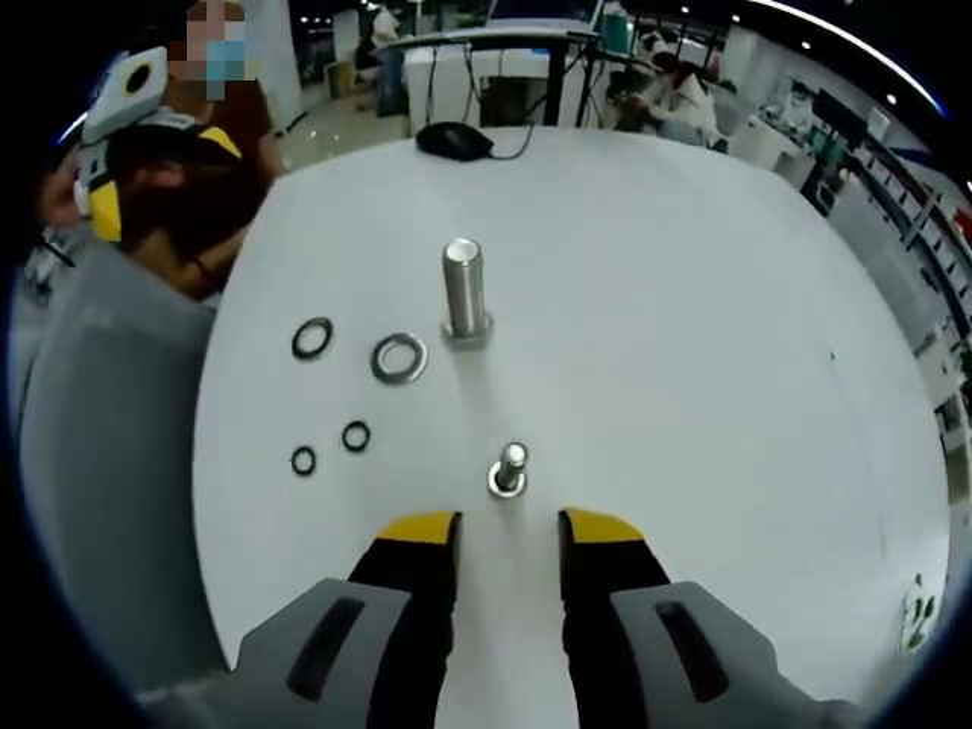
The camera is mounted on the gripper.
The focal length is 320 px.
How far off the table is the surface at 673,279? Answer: Its height is 0 millimetres.
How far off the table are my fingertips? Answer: I'd estimate 27 millimetres.
